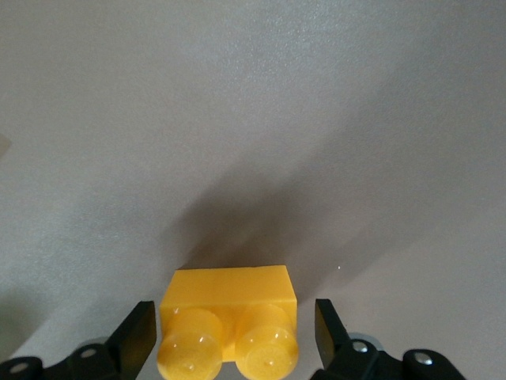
The separation between the fingertips and the block at (x=228, y=312) measures 26 millimeters.
